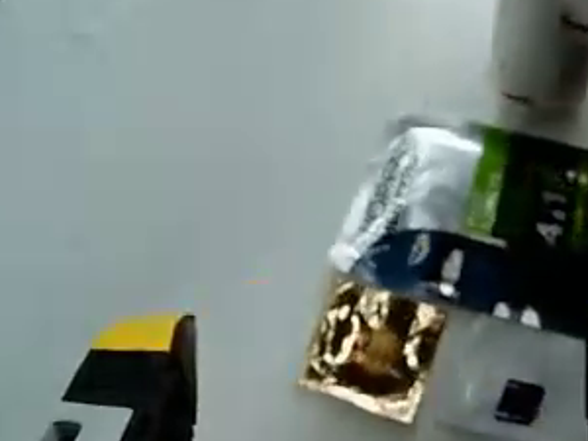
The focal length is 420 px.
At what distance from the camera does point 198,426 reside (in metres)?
0.216

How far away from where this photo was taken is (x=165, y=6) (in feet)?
1.332

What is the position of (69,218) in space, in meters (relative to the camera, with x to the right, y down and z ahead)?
(-0.186, 0.007, 0.309)

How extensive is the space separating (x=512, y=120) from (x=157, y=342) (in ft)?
0.784

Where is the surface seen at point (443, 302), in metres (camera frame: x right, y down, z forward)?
(0.076, 0.045, 0.206)

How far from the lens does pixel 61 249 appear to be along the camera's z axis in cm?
29.8

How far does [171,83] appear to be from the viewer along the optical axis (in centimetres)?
34.1

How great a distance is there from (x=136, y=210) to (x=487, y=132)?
24.9 centimetres

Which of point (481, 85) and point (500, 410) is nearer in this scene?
point (500, 410)

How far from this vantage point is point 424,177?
236 mm

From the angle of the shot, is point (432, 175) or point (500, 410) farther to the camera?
point (432, 175)

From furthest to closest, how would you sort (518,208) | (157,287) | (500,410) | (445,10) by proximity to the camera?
(445,10) → (157,287) → (518,208) → (500,410)

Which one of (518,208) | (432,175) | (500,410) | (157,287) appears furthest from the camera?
(157,287)

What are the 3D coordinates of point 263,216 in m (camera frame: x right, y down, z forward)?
(-0.019, -0.002, 0.260)

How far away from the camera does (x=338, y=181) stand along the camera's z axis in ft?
0.837

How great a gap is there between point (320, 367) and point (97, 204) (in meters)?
0.211

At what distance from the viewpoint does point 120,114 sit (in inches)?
13.54

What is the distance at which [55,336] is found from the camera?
267 mm

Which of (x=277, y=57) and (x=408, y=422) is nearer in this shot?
(x=408, y=422)

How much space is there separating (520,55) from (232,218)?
0.196 m

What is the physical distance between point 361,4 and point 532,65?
19.0cm

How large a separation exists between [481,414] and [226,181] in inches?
8.27

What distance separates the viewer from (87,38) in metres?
0.430
